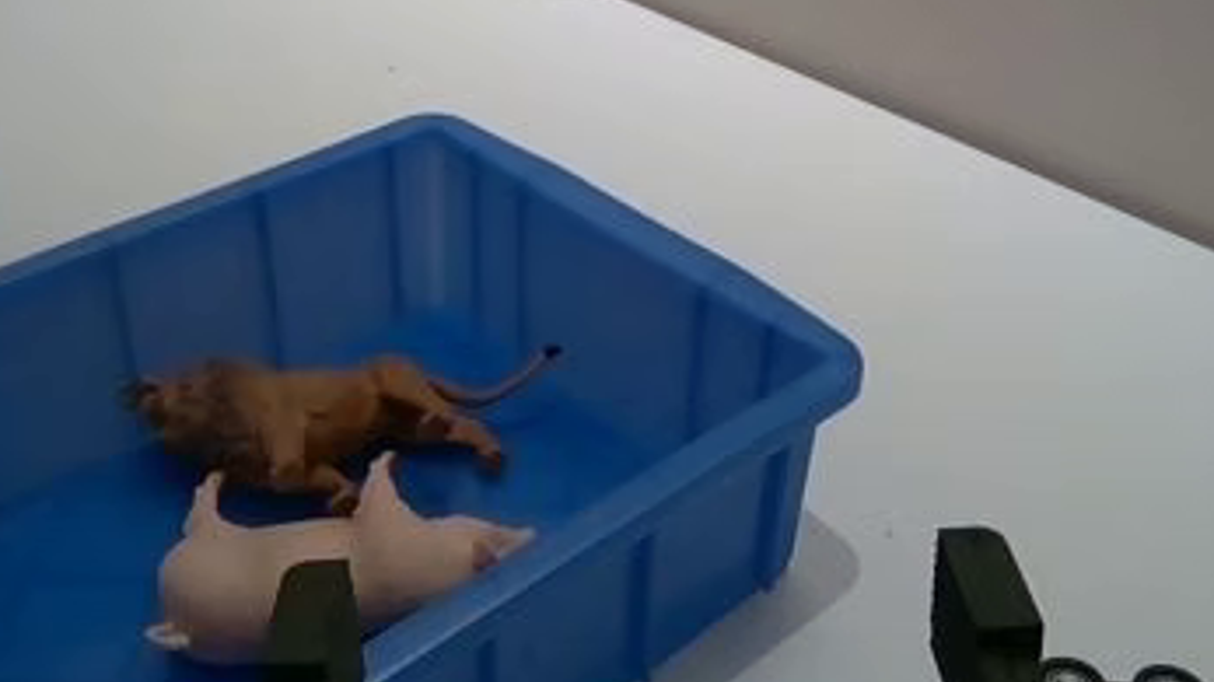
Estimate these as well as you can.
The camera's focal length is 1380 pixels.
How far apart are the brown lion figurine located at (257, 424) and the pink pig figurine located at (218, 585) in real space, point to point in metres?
0.051 m
